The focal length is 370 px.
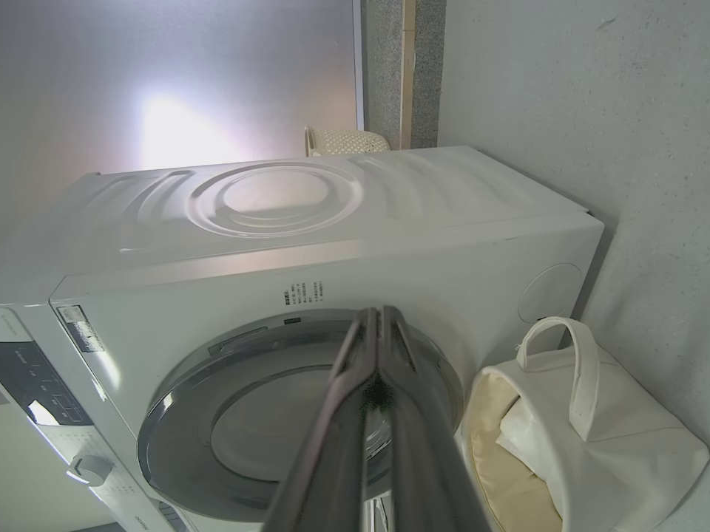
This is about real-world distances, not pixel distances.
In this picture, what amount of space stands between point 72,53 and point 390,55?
0.90 metres

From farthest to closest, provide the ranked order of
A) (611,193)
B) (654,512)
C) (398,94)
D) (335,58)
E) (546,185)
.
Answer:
(335,58) → (398,94) → (546,185) → (611,193) → (654,512)

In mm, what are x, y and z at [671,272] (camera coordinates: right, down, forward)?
(399, 8, 430)

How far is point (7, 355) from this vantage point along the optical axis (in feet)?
1.44

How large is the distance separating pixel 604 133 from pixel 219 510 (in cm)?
84.4

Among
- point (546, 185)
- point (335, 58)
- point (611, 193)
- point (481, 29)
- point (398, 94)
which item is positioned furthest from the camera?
point (335, 58)

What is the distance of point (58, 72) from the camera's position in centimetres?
106.5

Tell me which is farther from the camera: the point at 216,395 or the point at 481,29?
the point at 481,29

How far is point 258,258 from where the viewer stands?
1.423 feet

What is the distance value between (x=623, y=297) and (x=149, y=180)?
2.465 ft

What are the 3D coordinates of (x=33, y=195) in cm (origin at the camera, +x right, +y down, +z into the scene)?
(-102.8, -22.6, 119.5)

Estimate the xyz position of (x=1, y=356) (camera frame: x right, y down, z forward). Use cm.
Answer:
(-41.7, 10.7, 43.9)

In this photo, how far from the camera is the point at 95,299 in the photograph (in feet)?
1.32

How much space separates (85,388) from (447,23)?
1.06 m

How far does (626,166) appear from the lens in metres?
0.48

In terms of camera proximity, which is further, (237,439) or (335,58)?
(335,58)

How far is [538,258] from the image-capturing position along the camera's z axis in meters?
0.50

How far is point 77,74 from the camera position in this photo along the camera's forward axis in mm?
1076

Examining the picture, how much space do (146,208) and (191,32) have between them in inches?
33.44

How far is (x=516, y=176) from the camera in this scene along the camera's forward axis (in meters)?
0.66

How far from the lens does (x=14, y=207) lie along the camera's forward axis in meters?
1.20

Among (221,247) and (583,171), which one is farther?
(583,171)

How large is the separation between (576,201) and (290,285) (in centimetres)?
47.9
